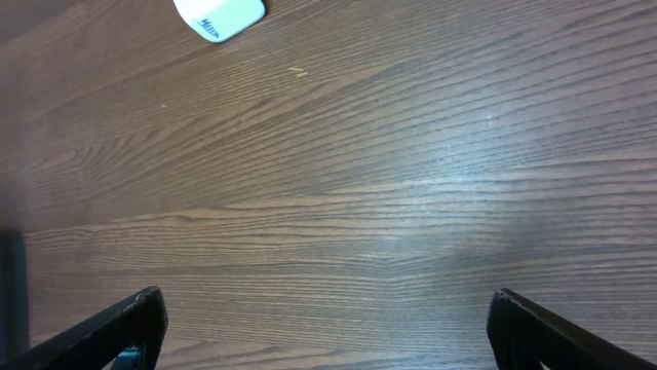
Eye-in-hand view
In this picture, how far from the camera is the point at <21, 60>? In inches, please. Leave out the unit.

24.4

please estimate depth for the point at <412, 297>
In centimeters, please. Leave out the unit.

31.7

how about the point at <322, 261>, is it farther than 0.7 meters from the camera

No

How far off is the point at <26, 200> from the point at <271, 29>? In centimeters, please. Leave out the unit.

54.0

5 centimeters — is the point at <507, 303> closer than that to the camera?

No

